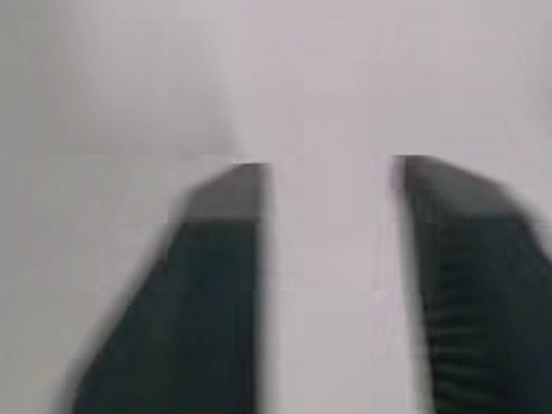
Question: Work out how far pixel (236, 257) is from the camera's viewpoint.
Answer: 3.0 in.

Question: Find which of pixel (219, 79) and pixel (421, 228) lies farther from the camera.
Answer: Pixel (219, 79).

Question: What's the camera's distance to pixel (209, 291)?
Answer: 2.9 in.

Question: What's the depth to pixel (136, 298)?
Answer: 2.8 in.

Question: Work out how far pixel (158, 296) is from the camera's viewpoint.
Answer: 2.8 in.

